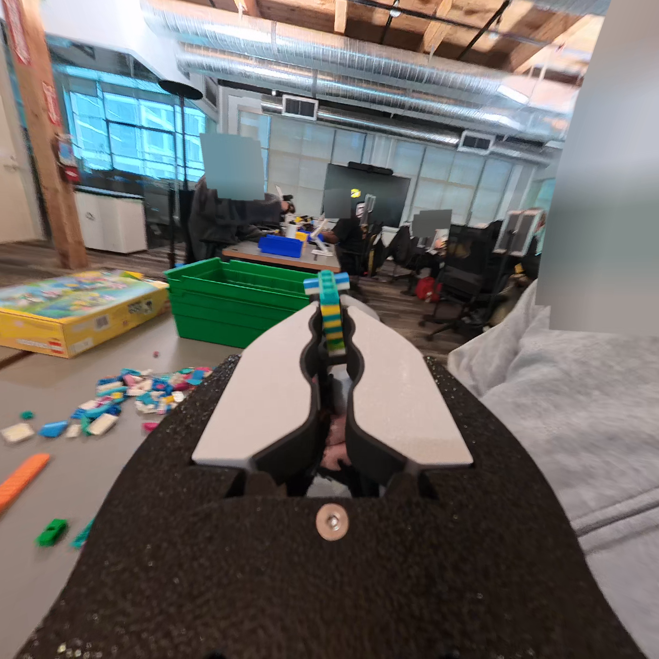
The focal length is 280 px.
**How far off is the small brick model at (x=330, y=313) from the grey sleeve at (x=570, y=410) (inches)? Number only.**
7.3

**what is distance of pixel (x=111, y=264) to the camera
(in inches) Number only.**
131.5

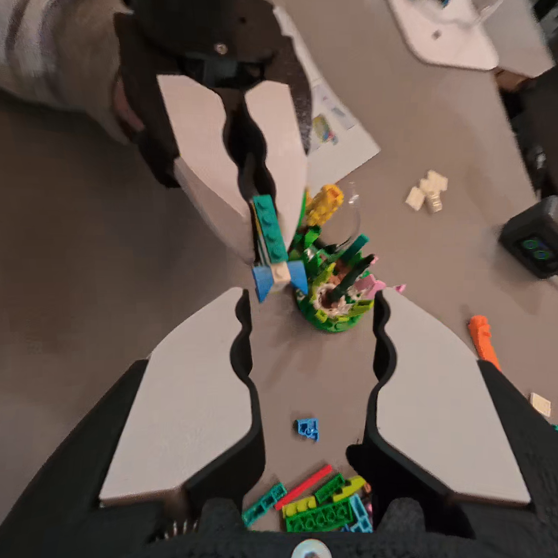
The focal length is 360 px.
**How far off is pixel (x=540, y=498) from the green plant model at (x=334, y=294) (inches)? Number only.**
8.2

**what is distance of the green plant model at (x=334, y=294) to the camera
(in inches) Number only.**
10.3

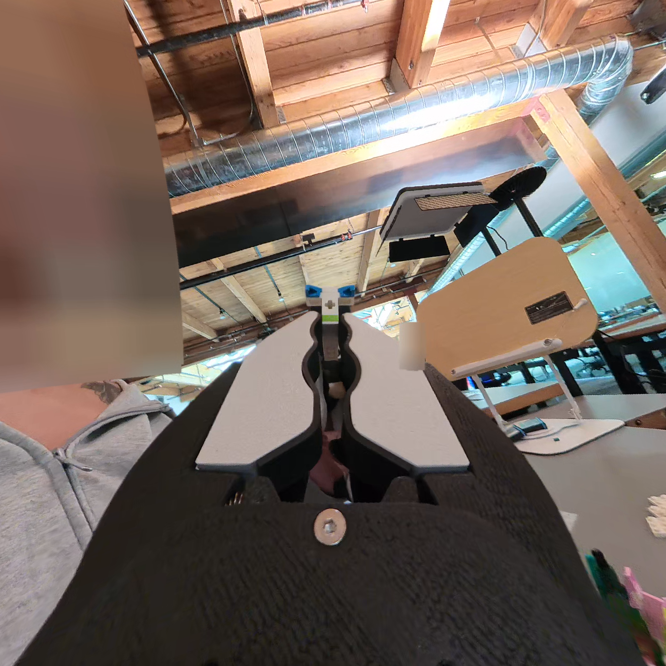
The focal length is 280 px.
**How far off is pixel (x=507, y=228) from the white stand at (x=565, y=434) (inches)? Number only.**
206.1

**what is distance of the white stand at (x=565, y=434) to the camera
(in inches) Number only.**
19.8

